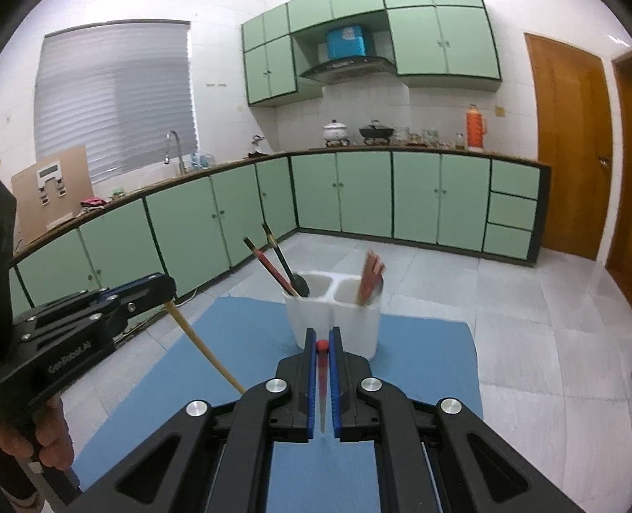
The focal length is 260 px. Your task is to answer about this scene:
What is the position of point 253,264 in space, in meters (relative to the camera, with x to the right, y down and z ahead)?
(-0.479, 0.062, 1.925)

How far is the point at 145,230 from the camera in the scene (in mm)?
1217

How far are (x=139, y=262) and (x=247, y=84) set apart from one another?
204.4 cm

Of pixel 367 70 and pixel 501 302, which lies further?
pixel 367 70

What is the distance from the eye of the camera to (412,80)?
1567 millimetres

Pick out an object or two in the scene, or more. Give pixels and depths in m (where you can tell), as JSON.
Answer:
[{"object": "holder", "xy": [334, 323]}, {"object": "tan stick", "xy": [204, 346]}, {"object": "mat", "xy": [427, 361], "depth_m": 0.366}]

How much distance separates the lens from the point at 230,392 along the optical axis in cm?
34.8

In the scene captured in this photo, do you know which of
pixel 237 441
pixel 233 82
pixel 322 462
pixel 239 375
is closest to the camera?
pixel 237 441

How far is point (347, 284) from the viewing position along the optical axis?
393 mm

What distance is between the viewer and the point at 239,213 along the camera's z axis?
179.5 centimetres

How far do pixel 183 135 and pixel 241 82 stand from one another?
35.53 inches

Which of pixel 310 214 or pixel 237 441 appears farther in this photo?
pixel 310 214

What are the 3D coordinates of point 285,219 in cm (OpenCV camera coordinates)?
(-27.4, -33.5, 228.4)

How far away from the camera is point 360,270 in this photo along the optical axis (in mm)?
1670

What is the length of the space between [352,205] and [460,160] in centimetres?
93.5

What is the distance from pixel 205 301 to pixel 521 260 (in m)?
2.22

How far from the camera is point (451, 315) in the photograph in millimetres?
1156

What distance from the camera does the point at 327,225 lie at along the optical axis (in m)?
2.28
